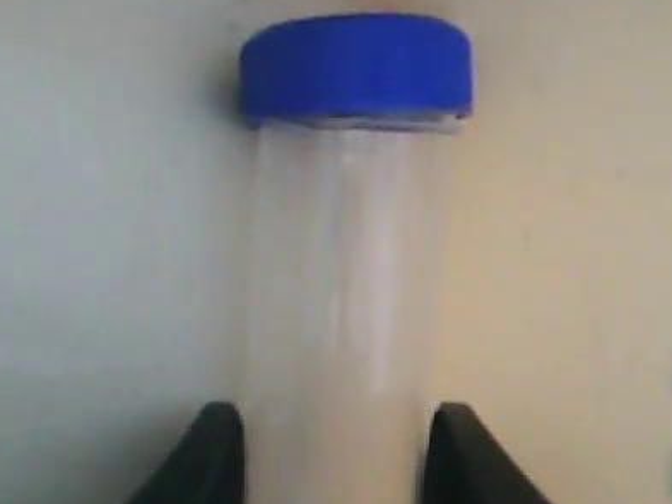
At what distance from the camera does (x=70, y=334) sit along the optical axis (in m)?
0.113

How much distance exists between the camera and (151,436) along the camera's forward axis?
0.391 ft

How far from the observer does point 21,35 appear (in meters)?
0.110

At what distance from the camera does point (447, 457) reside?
104 mm

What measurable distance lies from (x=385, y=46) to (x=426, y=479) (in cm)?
5.6

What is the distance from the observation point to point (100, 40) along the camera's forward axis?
0.116 meters

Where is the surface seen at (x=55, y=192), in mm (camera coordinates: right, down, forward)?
(-37, -8, 112)

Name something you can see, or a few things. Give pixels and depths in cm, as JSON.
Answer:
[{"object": "blue cap", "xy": [358, 69], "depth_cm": 10.1}]

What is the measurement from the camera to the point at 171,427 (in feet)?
0.396

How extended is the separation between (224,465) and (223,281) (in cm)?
3.4

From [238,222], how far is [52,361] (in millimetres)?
33

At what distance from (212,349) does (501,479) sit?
0.048 metres

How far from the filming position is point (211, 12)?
4.92 inches

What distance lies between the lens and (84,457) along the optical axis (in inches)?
4.50

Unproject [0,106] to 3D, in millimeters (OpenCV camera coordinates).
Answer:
(-43, -19, 109)
